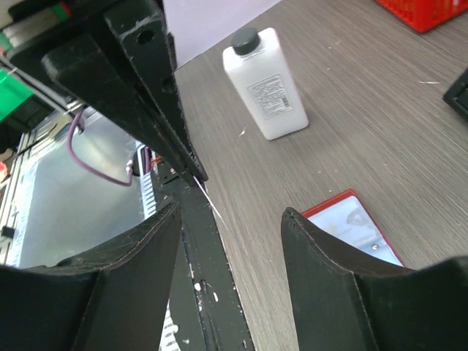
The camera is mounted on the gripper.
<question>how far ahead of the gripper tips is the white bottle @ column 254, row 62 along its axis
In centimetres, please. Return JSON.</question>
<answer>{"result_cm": 24.9}</answer>
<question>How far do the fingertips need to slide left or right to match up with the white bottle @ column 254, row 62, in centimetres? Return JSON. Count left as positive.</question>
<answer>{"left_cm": -2.5}</answer>
